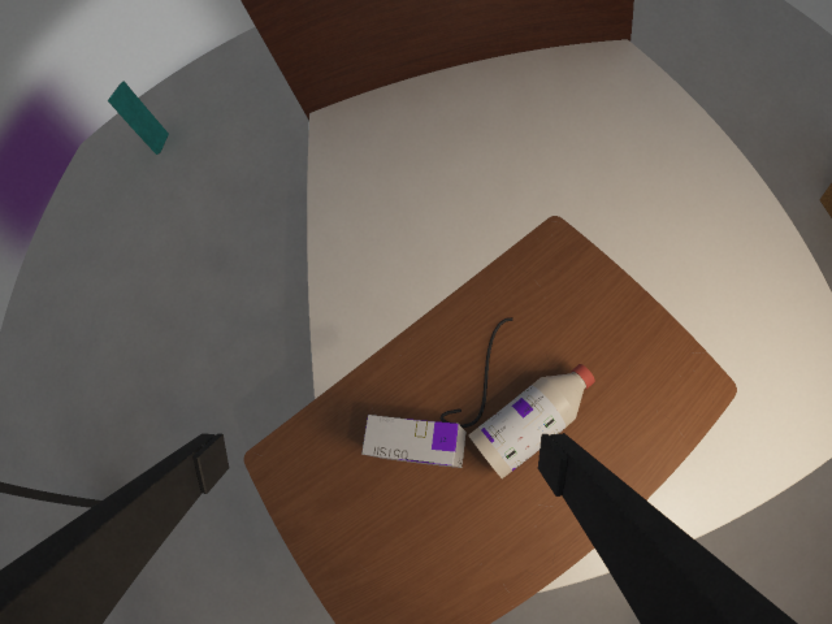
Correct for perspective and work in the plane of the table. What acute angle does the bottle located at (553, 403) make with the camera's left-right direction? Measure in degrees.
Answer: ~35°
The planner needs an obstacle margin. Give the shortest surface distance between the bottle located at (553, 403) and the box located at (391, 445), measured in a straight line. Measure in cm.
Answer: ~0.8 cm
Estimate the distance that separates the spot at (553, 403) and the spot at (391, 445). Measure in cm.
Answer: ~18.5 cm
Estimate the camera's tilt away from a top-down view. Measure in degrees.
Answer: ~29°
